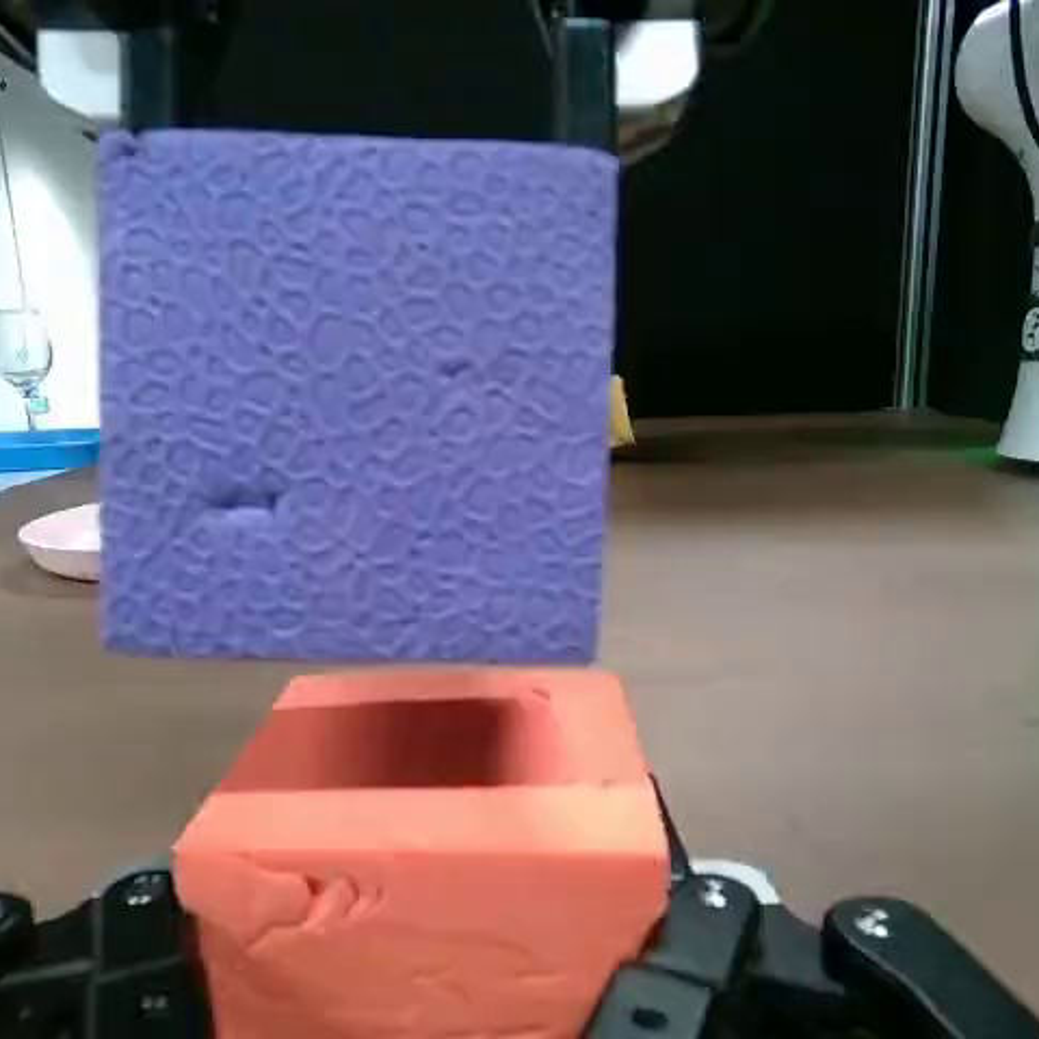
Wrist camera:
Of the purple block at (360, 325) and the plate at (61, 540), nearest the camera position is the purple block.
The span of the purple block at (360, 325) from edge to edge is five centimetres.
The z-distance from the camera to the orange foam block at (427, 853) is nine centimetres.
